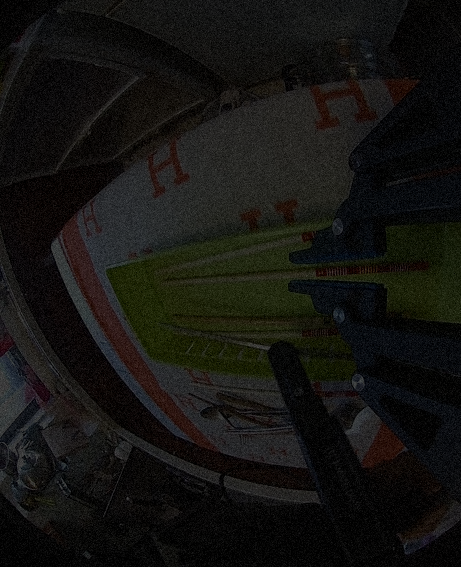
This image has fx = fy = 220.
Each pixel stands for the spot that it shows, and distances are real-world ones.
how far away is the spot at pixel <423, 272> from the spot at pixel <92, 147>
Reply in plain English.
Looks like 39.1 in.
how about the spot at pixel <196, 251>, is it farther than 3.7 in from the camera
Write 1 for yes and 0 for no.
1
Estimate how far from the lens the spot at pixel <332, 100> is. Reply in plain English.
Roughly 4.0 in from the viewpoint.
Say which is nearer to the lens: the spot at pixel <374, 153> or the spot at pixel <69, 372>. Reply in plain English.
Pretty sure it's the spot at pixel <374, 153>.
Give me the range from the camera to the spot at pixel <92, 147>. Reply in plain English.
The spot at pixel <92, 147> sits about 23.2 in away.
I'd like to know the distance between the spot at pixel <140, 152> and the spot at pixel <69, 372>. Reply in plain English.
~39.6 in
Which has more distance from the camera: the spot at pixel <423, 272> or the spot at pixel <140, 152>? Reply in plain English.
The spot at pixel <140, 152> is further.
